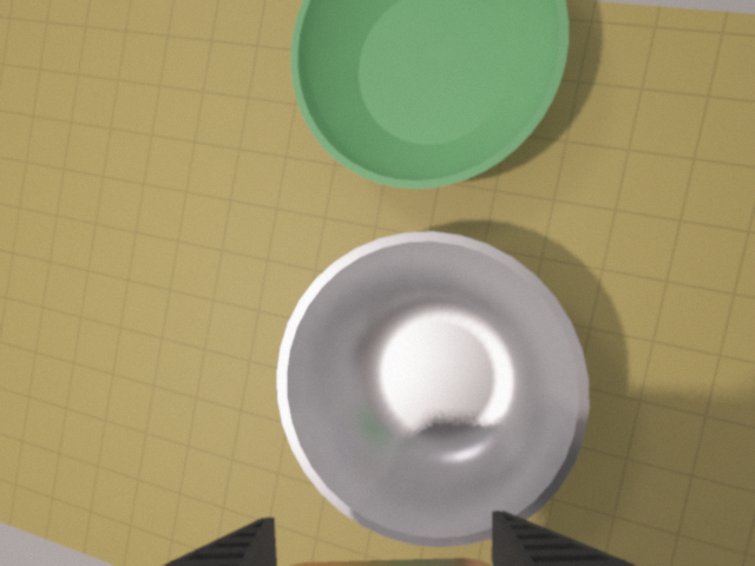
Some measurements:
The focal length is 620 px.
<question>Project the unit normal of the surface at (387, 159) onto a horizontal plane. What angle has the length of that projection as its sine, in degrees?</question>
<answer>50°</answer>
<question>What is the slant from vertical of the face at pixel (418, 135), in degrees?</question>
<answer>90°</answer>
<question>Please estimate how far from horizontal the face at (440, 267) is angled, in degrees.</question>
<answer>52°</answer>
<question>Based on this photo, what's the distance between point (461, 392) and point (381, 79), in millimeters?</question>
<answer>117 mm</answer>
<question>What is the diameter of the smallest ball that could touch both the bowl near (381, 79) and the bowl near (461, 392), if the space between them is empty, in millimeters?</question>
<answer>16 mm</answer>
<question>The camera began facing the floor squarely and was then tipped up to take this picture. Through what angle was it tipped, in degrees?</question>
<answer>16°</answer>
